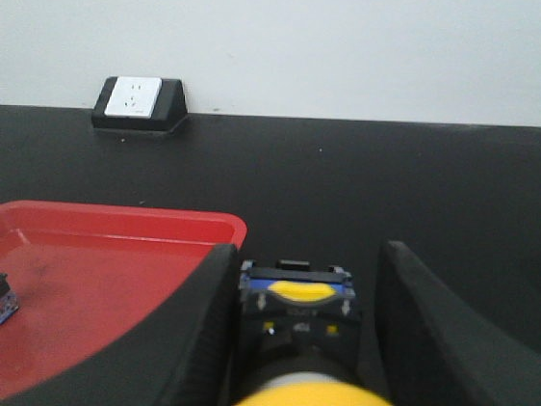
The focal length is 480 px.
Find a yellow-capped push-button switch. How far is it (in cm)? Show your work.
Pixel: (292, 290)
Opposite edges: (268, 289), (335, 293)
Apparent size = sqrt((335 - 268)**2 + (293 - 289)**2) = 67 px
True size ~ 1.3 cm
Depth = focal length * true size / apparent size = 480 * 1.3 / 67 = 9.3 cm
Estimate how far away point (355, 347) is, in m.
0.081
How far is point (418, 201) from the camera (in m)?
0.632
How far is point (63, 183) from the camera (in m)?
0.700
